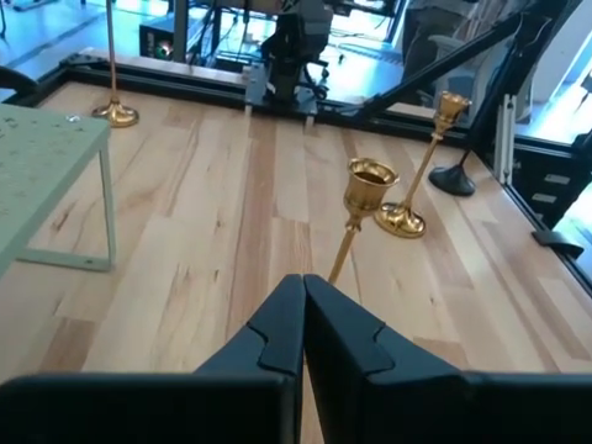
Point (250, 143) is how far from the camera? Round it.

It's roughly 25 inches from the lens.

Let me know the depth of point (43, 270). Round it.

Around 14 inches.

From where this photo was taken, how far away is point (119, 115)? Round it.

Looks like 23 inches.

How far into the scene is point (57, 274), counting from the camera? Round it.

I'd say 14 inches.

